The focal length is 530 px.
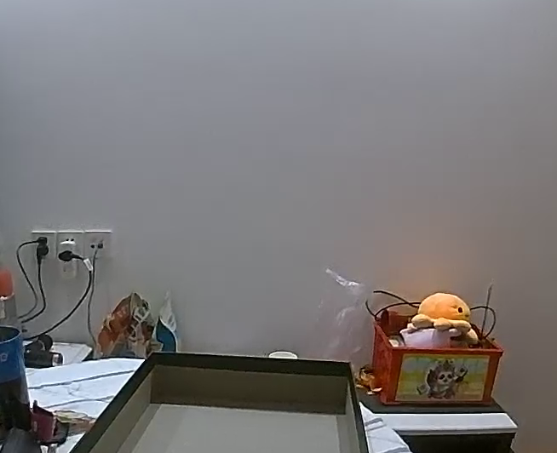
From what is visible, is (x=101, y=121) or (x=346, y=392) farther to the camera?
(x=101, y=121)

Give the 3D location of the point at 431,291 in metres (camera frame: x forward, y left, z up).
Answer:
(1.504, -0.456, -0.177)

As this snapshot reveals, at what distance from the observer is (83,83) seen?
4.627 ft

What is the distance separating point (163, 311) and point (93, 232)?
315 millimetres

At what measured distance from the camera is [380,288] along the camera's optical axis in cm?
149.7

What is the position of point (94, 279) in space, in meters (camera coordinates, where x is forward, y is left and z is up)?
(1.472, 0.537, -0.150)

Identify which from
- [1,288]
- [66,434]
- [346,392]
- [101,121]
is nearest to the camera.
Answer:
[66,434]

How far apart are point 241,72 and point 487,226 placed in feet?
2.726

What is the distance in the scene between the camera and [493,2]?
1.437m

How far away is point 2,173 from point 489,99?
57.87 inches

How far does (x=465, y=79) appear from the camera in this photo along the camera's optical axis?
1.453 m

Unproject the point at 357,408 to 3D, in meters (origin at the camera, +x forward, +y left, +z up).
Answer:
(0.488, -0.081, -0.173)

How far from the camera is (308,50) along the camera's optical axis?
1.428m

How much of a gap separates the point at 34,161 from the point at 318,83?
0.850 m

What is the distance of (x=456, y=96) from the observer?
1.456 metres

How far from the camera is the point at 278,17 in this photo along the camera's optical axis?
1.417 metres

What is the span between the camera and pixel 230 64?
142.4 centimetres

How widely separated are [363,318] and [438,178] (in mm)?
460

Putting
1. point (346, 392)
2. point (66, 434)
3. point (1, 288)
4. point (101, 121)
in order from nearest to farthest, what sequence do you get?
1. point (66, 434)
2. point (346, 392)
3. point (1, 288)
4. point (101, 121)

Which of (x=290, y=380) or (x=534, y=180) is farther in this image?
(x=534, y=180)

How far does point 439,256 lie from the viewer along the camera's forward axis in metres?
1.496

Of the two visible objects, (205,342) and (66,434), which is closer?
(66,434)

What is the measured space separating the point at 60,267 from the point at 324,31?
1.035m
